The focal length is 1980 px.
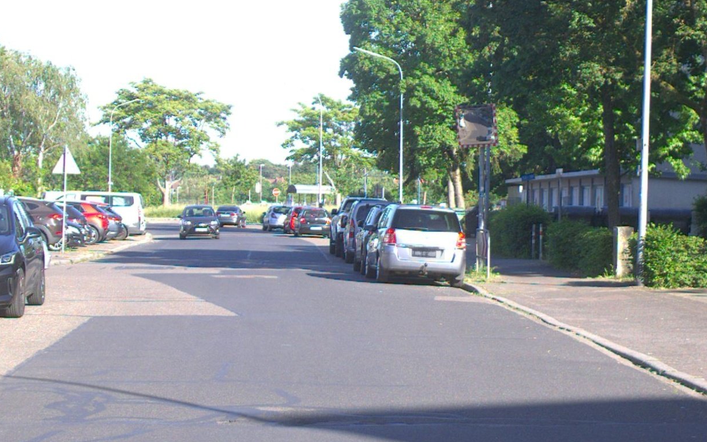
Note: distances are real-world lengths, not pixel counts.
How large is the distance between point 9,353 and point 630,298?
15821mm

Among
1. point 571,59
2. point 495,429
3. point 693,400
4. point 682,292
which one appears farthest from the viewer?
point 571,59

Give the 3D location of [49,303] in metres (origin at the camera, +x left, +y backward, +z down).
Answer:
(4.35, -28.22, 1.17)

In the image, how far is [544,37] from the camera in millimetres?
39112

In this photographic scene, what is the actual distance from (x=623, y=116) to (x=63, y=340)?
89.3 feet

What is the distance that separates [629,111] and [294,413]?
34190 mm

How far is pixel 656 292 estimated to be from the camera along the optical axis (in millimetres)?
35085

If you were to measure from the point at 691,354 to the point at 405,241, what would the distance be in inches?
672

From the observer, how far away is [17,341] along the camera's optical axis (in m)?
21.7

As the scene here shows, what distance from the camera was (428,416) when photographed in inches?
585

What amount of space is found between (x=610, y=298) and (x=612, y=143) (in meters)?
23.5

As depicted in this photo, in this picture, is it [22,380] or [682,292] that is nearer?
[22,380]

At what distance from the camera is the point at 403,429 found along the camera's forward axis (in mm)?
13831

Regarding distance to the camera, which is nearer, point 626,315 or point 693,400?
point 693,400

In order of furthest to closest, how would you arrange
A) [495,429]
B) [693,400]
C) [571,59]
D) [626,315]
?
[571,59]
[626,315]
[693,400]
[495,429]

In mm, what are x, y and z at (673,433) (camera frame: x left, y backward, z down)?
(-2282, -14072, 1503)

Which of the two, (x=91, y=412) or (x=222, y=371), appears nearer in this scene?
(x=91, y=412)

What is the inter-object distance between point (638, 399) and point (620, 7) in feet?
79.6

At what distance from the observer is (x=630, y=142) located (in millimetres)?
48429

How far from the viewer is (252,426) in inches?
558

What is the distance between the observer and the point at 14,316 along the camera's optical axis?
2563cm

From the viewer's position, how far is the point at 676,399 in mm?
16852

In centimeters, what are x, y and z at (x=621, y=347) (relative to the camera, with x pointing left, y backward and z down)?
(-312, -2303, 146)
